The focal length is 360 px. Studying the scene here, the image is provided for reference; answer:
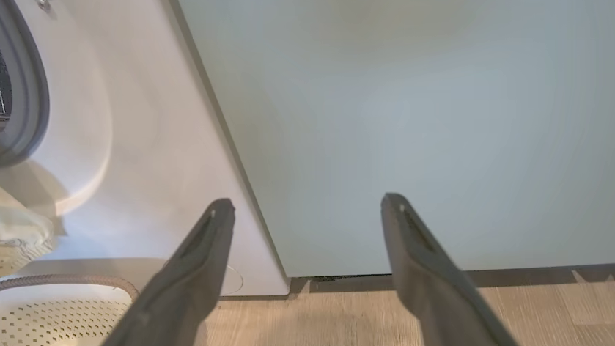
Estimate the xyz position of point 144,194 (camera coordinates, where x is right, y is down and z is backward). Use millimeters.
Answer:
(-178, 24, -392)

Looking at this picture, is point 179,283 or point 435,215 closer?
point 179,283

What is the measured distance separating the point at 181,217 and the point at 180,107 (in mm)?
158

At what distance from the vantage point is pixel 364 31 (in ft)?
0.813

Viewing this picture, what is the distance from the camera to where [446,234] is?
40.4 centimetres

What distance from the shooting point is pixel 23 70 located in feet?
1.024

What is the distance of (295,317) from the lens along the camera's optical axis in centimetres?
54.3

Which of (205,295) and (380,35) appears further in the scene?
(380,35)

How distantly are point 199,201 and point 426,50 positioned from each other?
0.273 m

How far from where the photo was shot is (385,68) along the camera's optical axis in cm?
26.7

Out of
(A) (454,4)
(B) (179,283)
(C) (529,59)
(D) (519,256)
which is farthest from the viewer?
(D) (519,256)

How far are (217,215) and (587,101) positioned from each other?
0.311m

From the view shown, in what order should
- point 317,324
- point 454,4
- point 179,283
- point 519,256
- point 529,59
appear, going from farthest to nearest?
point 317,324, point 519,256, point 529,59, point 454,4, point 179,283

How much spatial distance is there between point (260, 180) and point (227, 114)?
83 millimetres

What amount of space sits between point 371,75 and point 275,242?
0.245 m

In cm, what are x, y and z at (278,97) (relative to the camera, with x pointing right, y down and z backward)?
(-2.4, -6.2, -29.2)

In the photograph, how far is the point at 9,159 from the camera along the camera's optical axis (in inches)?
15.81

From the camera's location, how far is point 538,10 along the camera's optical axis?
230 mm

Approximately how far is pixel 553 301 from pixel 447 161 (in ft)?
1.071

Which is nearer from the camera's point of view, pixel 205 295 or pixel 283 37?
pixel 205 295

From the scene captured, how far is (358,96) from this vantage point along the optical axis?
0.939ft

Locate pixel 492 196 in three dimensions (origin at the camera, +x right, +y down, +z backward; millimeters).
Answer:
(186, 24, -356)

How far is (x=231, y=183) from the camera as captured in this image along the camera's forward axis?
0.370 m
